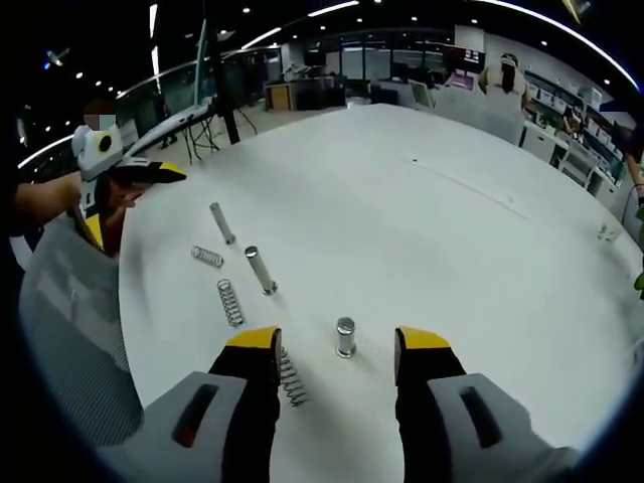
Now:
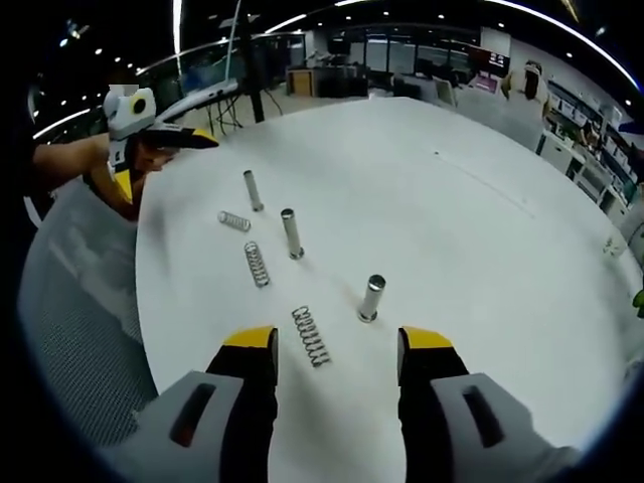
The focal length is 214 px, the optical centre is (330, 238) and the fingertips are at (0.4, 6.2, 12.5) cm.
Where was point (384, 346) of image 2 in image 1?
[366, 380]
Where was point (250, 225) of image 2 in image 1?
[222, 261]
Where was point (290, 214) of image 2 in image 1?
[254, 252]
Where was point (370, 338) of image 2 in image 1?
[351, 373]
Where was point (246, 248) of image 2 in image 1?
[219, 285]
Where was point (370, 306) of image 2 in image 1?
[347, 345]
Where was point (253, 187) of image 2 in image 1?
[222, 220]
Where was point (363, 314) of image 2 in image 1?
[341, 350]
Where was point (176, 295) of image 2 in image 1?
[157, 335]
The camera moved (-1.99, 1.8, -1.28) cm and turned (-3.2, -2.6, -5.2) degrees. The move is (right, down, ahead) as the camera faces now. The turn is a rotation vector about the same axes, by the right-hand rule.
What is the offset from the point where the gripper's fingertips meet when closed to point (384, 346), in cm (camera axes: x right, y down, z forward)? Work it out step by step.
Match in image 1: (366, 380)
Lens distortion: too large to triangulate
Depth ≈ 15.5 cm
Right of the camera ≈ 4.4 cm
Down from the camera ≈ 8.8 cm
From the fingertips = (right, down, depth) - fingertips = (4.4, 8.8, 15.5) - (0.4, 6.2, 12.5) = (4.0, 2.6, 3.0) cm
Between the fingers? no
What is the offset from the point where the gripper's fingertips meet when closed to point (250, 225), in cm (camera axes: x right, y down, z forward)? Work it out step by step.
Match in image 1: (222, 261)
Lens distortion: too large to triangulate
Depth ≈ 25.1 cm
Right of the camera ≈ -10.0 cm
Down from the camera ≈ -1.6 cm
From the fingertips = (right, down, depth) - fingertips = (-10.0, -1.6, 25.1) - (0.4, 6.2, 12.5) = (-10.4, -7.8, 12.6) cm
Between the fingers? no
